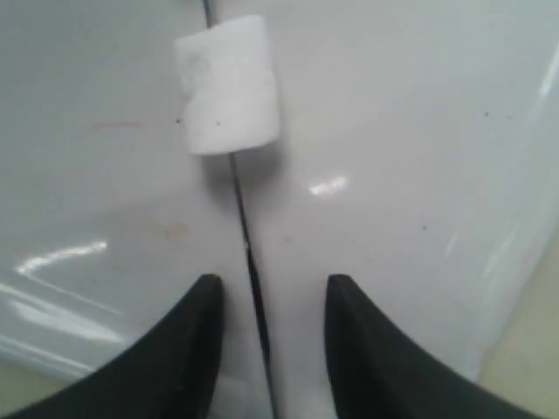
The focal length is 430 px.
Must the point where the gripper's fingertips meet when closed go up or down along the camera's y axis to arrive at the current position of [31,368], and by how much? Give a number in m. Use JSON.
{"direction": "down", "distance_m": 0.018}

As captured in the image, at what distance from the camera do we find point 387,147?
0.110m

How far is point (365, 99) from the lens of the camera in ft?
0.354

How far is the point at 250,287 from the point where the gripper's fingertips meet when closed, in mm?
10

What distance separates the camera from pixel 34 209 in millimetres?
113

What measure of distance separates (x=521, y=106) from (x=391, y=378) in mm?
76

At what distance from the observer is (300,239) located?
0.115 meters

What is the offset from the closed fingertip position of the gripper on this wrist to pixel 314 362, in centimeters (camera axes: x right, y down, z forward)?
(1.1, 1.6, 0.2)

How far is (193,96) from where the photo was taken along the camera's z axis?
0.106m

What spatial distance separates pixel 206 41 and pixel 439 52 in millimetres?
57

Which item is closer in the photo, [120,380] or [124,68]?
[120,380]

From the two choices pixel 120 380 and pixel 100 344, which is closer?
pixel 120 380

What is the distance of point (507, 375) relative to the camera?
129mm

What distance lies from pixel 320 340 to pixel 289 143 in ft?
0.182

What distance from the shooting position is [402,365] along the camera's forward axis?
0.076 meters

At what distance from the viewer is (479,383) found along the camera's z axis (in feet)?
0.424

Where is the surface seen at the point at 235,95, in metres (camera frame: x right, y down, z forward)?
(-0.010, -0.024, 0.105)

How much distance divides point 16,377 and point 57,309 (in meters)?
0.028

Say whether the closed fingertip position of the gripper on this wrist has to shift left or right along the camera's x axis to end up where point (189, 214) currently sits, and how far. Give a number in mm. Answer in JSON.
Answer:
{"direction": "left", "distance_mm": 23}

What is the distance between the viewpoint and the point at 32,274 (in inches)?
4.57

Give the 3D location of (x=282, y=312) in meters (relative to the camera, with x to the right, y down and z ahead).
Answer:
(0.001, 0.033, 0.119)

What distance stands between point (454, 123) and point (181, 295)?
0.277ft

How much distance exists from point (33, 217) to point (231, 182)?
0.052 metres

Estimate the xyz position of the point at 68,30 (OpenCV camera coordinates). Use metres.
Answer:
(-0.050, -0.039, 0.105)
